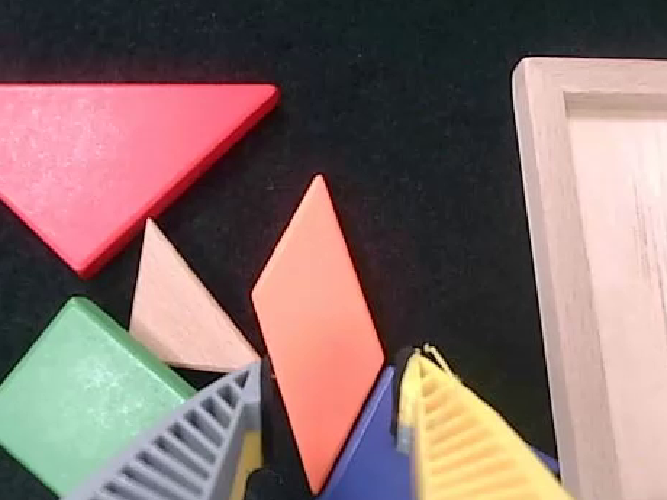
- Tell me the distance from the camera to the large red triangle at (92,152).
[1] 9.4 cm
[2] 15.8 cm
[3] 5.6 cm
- [2] 15.8 cm
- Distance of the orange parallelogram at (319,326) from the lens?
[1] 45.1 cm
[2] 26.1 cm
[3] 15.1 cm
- [3] 15.1 cm
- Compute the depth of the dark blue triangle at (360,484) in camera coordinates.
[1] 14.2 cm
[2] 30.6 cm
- [1] 14.2 cm
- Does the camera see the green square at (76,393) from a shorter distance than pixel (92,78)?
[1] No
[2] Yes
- [2] Yes
